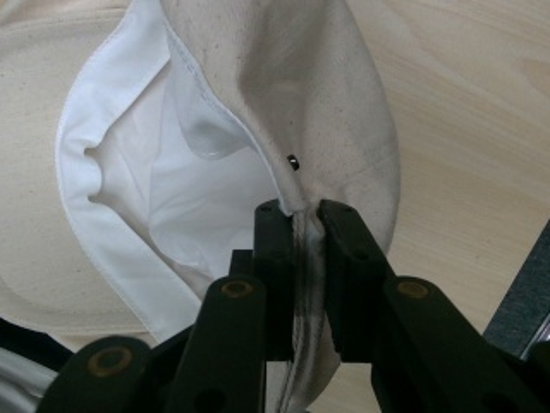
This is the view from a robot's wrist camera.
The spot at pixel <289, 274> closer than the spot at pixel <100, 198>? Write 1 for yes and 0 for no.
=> 1
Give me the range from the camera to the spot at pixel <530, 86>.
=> Approximately 20.6 centimetres.
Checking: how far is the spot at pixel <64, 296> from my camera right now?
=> The camera is 24.5 centimetres from the spot at pixel <64, 296>.
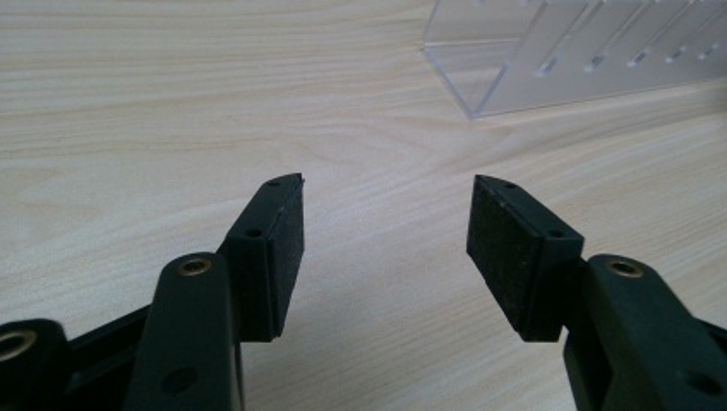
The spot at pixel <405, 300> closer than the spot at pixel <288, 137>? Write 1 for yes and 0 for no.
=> 1
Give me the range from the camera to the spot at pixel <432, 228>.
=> Approximately 16.6 centimetres.
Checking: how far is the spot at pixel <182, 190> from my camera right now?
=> The camera is 14.9 centimetres from the spot at pixel <182, 190>.
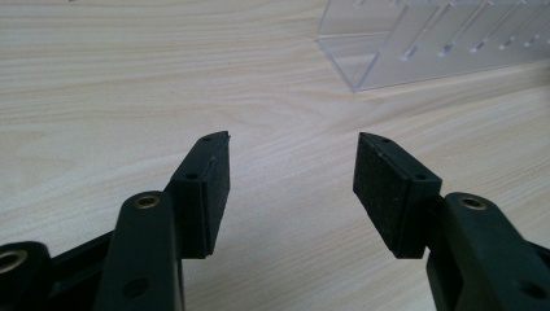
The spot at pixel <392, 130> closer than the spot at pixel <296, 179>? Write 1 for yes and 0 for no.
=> 0
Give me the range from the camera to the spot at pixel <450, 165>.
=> Approximately 19.6 centimetres.
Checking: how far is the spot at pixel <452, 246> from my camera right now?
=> The camera is 6.3 centimetres from the spot at pixel <452, 246>.
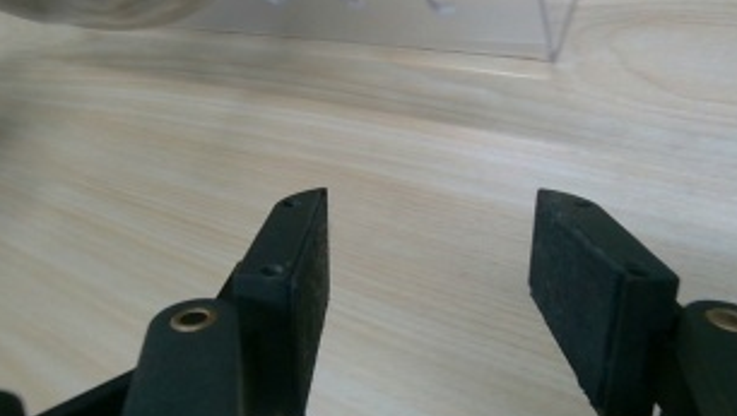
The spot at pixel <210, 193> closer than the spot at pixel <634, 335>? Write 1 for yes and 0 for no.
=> 0
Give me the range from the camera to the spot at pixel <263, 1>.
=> Approximately 23.8 centimetres.
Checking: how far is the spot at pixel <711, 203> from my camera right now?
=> The camera is 15.1 centimetres from the spot at pixel <711, 203>.
